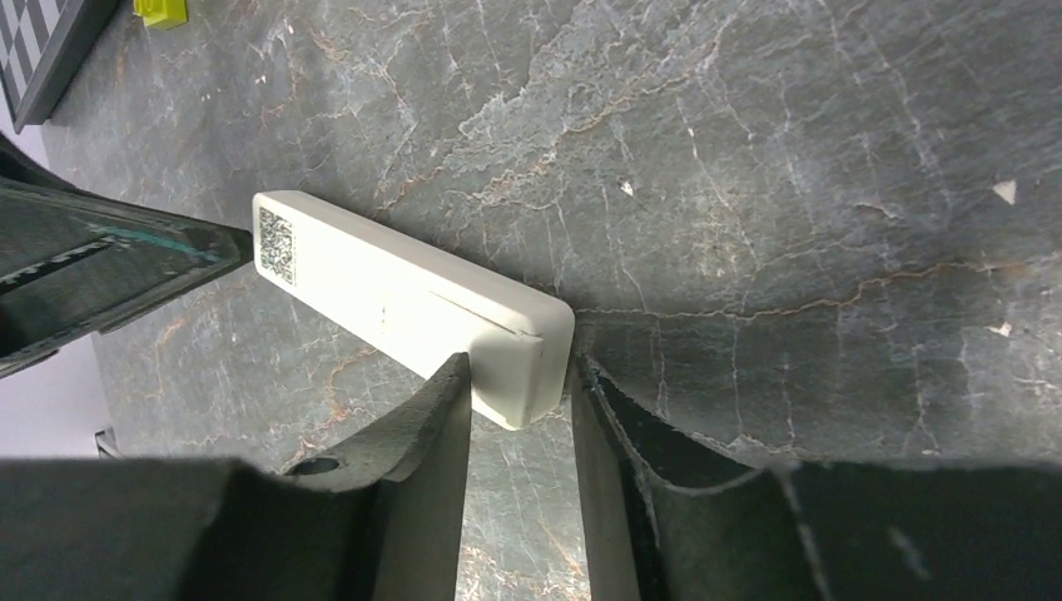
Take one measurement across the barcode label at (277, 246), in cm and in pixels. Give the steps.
Actual span: about 2.4 cm
Edge pixels: (277, 215), (277, 276)
Span in pixels = 276 - 215 = 61 px
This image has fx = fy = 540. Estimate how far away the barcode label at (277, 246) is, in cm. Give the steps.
Depth = focal length * actual span / span in pixels = 540 * 2.4 / 61 = 21.2 cm
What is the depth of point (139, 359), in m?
0.45
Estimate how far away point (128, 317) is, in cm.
18.3
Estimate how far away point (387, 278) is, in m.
0.17
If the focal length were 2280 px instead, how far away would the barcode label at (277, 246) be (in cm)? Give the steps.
Depth = focal length * actual span / span in pixels = 2280 * 2.4 / 61 = 89.7 cm
